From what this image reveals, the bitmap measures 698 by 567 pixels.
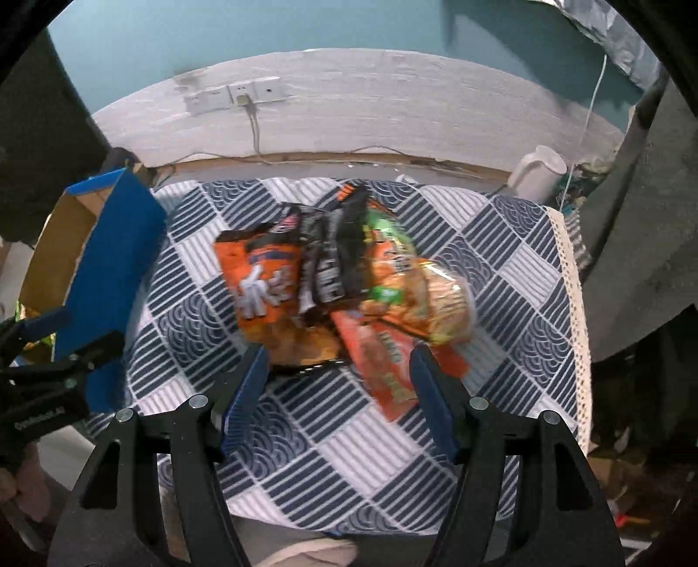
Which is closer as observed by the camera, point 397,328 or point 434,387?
point 434,387

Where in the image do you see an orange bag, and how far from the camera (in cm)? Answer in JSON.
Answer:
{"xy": [258, 288], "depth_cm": 21.5}

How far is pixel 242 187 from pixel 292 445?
32.1 cm

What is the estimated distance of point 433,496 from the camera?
0.189m

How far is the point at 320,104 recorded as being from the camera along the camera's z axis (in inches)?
26.61

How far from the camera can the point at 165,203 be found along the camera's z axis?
1.162 ft

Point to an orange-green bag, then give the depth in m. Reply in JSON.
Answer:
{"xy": [415, 297], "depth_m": 0.225}

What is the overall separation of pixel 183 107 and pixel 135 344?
0.825 meters

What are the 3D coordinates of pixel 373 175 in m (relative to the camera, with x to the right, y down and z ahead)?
(0.118, -0.355, 0.845)

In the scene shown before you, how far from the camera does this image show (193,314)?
0.934 feet

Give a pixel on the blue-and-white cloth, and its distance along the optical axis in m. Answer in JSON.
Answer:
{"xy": [306, 436], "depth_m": 0.236}

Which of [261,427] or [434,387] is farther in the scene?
[261,427]

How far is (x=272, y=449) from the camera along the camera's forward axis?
0.227 m

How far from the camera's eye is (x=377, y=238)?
25.0 cm

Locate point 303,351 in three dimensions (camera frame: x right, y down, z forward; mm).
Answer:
(-28, 58, 221)

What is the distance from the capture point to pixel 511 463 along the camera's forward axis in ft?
0.651

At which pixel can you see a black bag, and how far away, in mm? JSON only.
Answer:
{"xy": [332, 266], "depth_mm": 208}

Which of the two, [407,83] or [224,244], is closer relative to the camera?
[224,244]

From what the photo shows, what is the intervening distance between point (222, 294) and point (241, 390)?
0.785ft

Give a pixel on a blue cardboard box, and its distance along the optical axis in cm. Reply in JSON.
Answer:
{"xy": [109, 244], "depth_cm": 23.7}

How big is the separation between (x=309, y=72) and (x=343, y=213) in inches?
24.79

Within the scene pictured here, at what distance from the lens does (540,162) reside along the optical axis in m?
0.551

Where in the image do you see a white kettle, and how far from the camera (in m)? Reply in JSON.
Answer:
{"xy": [539, 172], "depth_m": 0.575}
